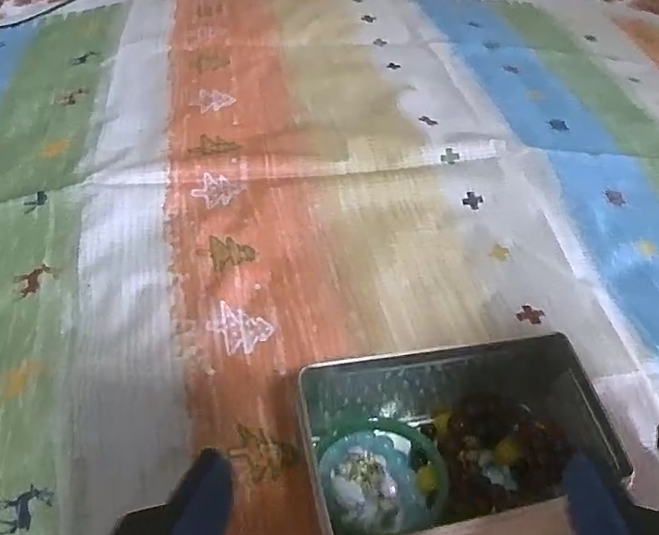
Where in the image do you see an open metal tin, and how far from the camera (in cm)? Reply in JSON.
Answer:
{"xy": [562, 374], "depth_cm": 27.3}

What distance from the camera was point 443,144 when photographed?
1.582ft

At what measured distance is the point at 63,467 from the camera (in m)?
0.270

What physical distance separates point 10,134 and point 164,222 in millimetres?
219

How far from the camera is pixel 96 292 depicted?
0.354 meters

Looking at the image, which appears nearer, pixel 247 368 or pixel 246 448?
pixel 246 448

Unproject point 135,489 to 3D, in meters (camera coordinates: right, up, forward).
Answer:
(-0.101, -0.110, 0.264)

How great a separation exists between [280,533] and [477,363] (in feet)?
0.429

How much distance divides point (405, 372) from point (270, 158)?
248 mm

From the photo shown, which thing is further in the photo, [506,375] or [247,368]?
[247,368]

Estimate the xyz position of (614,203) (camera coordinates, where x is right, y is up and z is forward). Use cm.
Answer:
(24.6, 6.0, 45.3)

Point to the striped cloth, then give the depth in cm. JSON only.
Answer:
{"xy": [17, 279], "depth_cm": 35.8}

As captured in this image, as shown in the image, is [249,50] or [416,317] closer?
[416,317]

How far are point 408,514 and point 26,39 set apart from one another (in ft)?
2.235

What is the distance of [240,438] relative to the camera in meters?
0.292

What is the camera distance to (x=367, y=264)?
39.1cm

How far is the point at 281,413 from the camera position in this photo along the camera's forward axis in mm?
309

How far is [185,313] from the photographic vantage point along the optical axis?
346mm

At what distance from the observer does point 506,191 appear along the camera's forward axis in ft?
1.462
